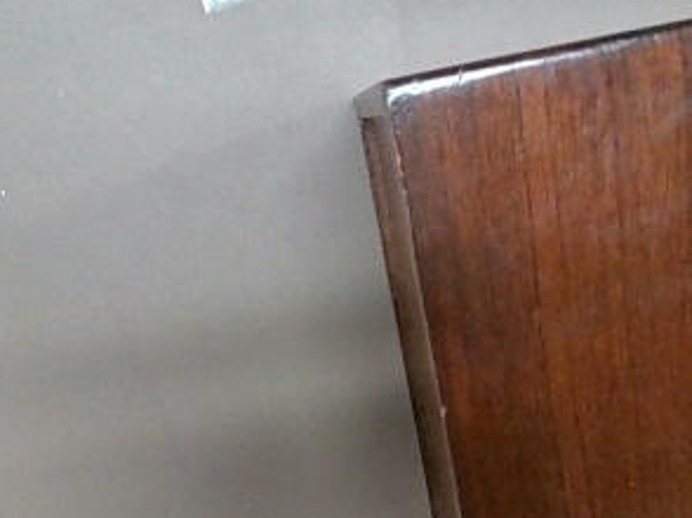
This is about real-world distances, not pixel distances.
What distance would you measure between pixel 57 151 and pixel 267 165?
4.55 inches

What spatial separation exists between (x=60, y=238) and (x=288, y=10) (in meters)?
0.18

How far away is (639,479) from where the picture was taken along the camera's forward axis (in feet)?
1.05

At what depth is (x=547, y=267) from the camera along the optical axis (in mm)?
307

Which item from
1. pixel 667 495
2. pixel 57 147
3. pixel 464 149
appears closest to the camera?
pixel 464 149

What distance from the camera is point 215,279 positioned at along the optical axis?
513mm

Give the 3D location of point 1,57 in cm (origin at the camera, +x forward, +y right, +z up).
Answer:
(49.2, -18.7, 10.9)

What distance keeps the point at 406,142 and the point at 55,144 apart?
270mm

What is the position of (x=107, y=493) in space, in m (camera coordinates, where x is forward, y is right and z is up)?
(0.526, -0.142, -0.139)

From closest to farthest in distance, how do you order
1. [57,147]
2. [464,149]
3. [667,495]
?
1. [464,149]
2. [667,495]
3. [57,147]

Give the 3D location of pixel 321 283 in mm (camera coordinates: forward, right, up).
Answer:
(516, -15, -14)

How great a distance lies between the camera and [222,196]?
1.665 ft

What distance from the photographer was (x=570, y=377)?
31.3 cm

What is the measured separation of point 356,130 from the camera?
0.51 metres

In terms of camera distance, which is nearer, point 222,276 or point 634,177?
point 634,177

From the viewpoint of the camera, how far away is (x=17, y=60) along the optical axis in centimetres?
49.2

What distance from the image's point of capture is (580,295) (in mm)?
309

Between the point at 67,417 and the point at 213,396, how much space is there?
8.6cm

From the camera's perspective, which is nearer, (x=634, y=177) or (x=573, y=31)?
(x=634, y=177)

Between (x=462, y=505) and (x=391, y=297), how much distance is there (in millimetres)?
207

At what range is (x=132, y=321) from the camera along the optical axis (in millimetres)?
514

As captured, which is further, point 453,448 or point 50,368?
point 50,368

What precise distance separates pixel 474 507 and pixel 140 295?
0.26 meters
